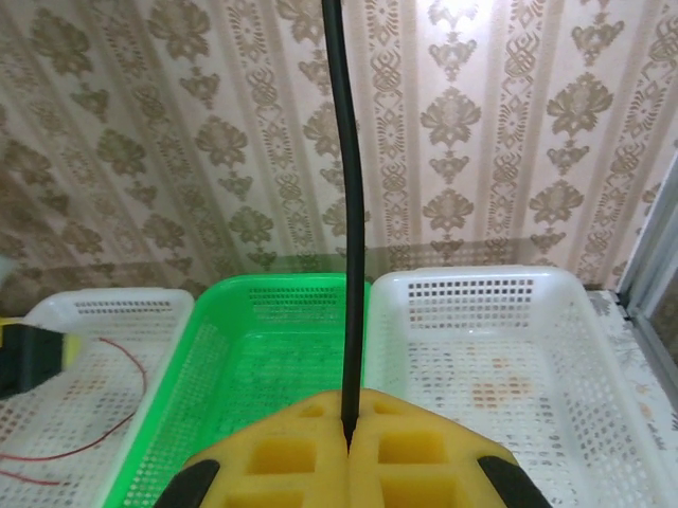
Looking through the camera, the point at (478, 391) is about 20.9 inches away.
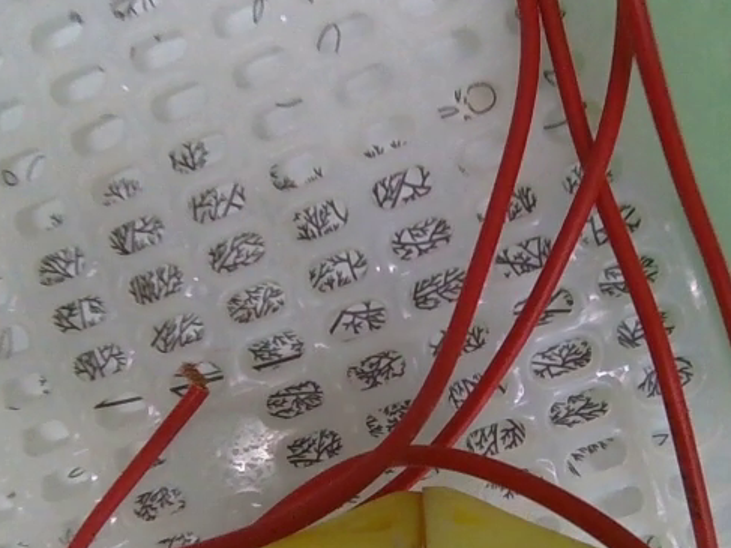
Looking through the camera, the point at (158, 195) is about 4.2 inches away.
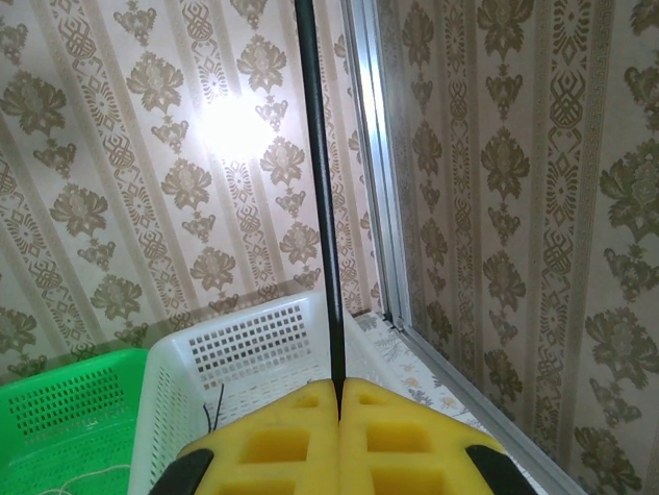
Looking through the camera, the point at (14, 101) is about 18.7 inches away.
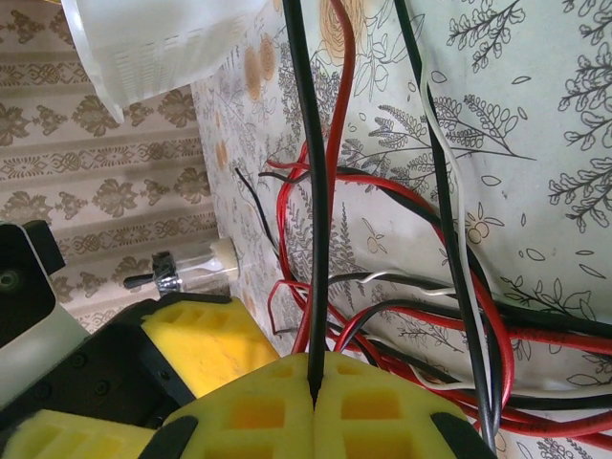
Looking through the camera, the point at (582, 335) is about 3.5 inches away.
